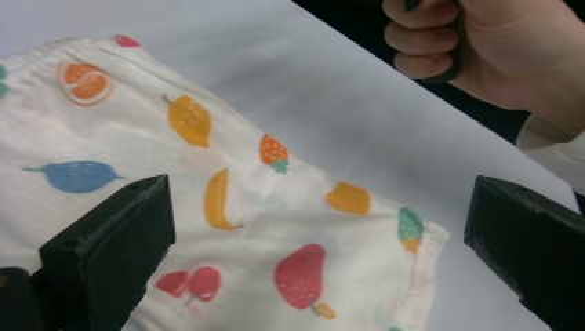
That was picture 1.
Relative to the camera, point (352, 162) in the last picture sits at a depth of 24cm.
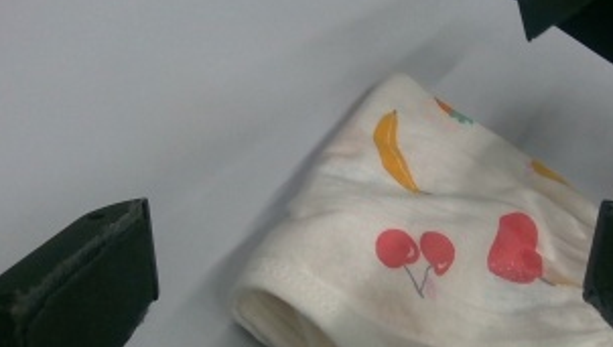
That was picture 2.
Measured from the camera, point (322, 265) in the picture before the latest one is 18cm away.
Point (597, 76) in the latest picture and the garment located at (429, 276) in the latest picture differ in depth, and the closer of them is the garment located at (429, 276) in the latest picture.
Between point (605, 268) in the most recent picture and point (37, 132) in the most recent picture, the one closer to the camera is point (605, 268) in the most recent picture.
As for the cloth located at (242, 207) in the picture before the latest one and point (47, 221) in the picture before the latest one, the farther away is the cloth located at (242, 207) in the picture before the latest one.
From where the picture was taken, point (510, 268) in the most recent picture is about 16cm away.
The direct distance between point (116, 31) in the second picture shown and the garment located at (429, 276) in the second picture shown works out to 18cm.
